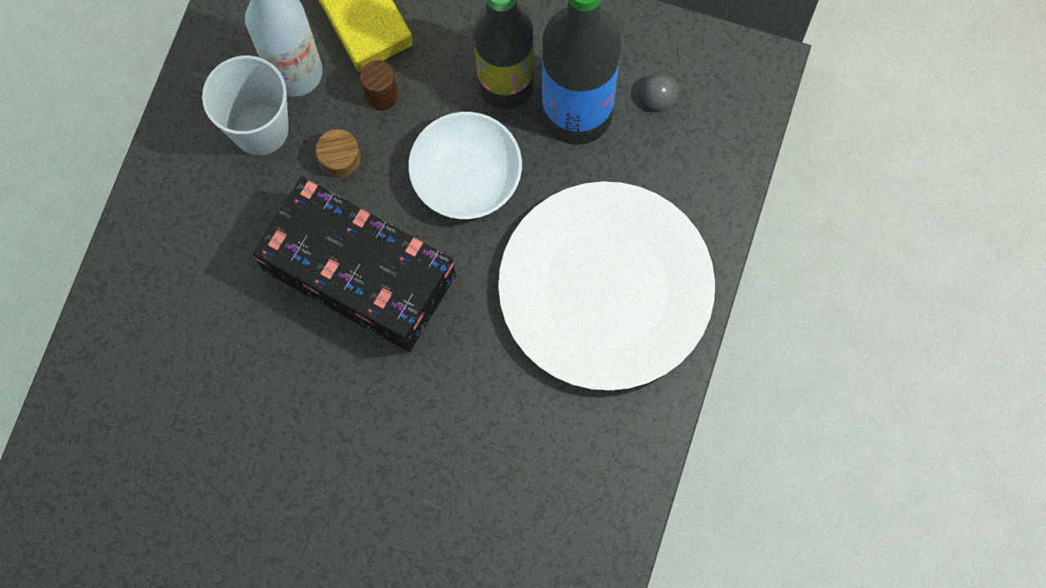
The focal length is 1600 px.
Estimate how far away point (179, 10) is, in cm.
249.0
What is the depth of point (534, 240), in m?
1.672
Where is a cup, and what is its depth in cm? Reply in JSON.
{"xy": [248, 103], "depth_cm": 171.8}
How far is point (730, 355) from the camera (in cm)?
234.0
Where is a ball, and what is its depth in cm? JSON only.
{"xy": [659, 91], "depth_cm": 168.8}
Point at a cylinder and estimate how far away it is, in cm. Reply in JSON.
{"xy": [379, 85], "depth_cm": 167.5}
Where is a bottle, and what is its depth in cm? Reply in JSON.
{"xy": [579, 72], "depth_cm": 152.9}
